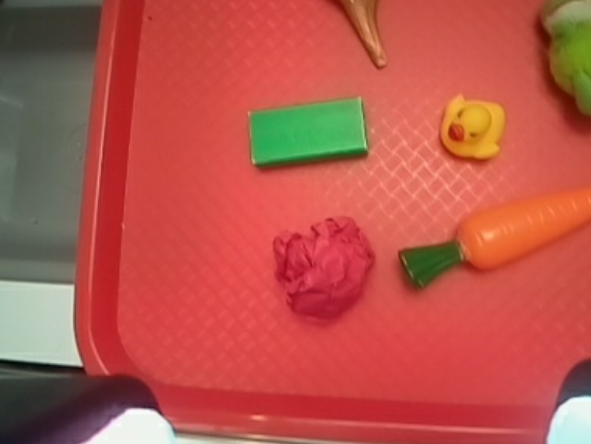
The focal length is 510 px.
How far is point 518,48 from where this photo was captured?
0.271m

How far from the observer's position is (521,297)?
0.844 ft

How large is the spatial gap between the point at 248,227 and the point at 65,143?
0.516ft

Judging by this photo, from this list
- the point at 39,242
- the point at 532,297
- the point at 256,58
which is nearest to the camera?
the point at 532,297

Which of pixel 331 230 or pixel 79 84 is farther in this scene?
pixel 79 84

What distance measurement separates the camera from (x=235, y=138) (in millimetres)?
291

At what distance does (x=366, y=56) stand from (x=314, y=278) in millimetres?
133

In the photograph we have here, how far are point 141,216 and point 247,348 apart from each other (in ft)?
0.312

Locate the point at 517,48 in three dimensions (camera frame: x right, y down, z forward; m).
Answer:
(0.122, -0.096, 0.272)

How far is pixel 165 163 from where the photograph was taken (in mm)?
297

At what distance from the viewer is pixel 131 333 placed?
29.1 cm

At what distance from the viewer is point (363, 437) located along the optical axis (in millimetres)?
255

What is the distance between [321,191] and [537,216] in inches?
4.43

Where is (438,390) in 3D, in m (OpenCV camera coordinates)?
(0.074, 0.088, 0.261)

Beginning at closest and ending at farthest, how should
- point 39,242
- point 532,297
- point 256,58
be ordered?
point 532,297, point 256,58, point 39,242

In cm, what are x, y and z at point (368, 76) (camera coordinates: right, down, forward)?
(4.0, -8.1, 28.3)

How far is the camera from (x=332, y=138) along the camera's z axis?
0.267m

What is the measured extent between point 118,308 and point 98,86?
12.5 centimetres

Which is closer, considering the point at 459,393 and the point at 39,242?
the point at 459,393

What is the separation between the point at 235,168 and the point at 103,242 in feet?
0.273

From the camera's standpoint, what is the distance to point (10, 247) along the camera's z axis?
0.345 meters

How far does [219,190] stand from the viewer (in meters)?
0.290

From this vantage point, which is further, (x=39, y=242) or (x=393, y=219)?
(x=39, y=242)
